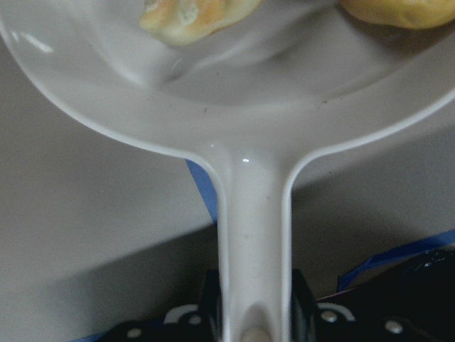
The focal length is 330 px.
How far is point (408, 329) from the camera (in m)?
0.103
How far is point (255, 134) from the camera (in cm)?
17.0
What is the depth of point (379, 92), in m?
0.172
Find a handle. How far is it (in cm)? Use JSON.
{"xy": [253, 187], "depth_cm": 14.4}
